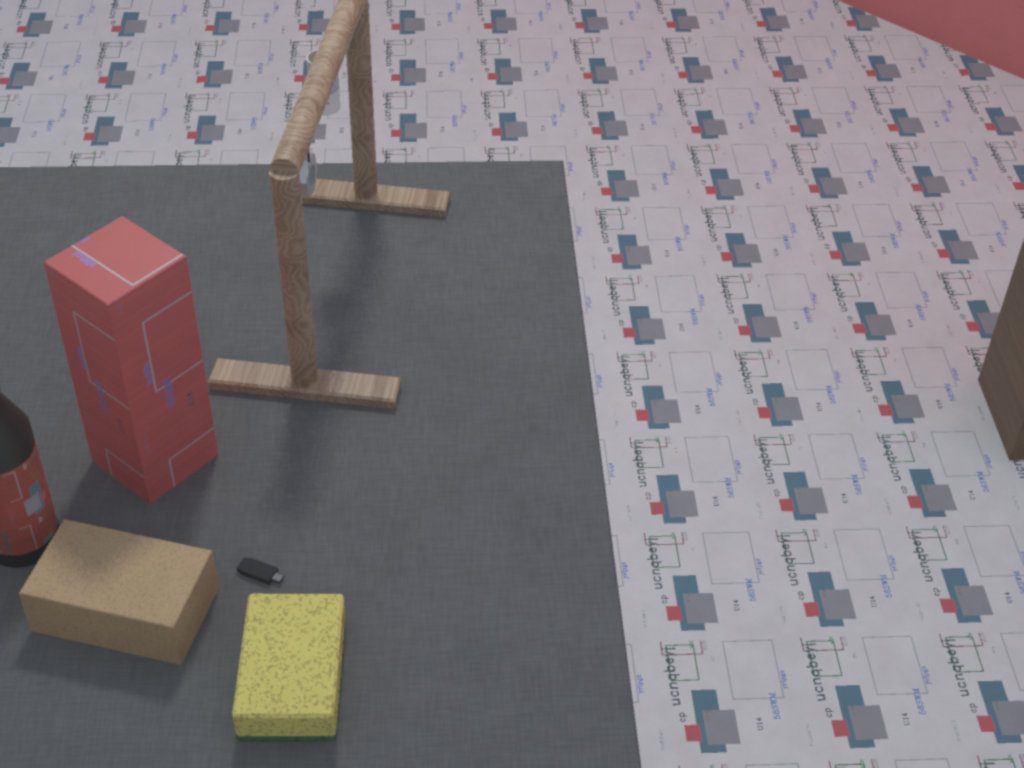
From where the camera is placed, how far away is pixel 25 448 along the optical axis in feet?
3.582

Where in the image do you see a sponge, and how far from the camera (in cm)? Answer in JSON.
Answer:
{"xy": [290, 668], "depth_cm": 105.9}

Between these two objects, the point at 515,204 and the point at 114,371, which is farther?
the point at 515,204

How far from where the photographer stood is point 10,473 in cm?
109.1

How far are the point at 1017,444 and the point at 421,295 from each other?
1422 millimetres

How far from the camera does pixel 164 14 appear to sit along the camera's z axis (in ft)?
11.318

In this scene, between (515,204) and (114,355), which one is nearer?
(114,355)

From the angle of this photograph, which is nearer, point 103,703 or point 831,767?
point 103,703

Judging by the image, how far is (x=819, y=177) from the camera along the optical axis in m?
3.062

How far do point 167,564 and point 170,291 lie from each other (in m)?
0.197

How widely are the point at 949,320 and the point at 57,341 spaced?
185.1 centimetres

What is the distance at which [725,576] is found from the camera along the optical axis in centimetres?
232.2

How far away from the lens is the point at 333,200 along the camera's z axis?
58.19 inches

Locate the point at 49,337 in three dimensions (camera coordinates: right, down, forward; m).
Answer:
(-0.406, -0.041, 1.342)

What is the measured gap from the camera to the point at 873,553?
236.2 cm

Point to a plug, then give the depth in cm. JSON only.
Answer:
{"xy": [259, 571], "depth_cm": 115.2}

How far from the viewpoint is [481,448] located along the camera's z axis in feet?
4.126

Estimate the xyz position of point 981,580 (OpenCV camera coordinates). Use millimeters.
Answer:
(714, 299, 2328)

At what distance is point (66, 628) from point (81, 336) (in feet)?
0.693
